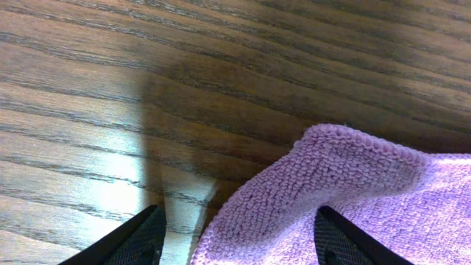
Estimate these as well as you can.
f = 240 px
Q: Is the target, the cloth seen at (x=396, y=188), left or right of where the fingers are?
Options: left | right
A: right
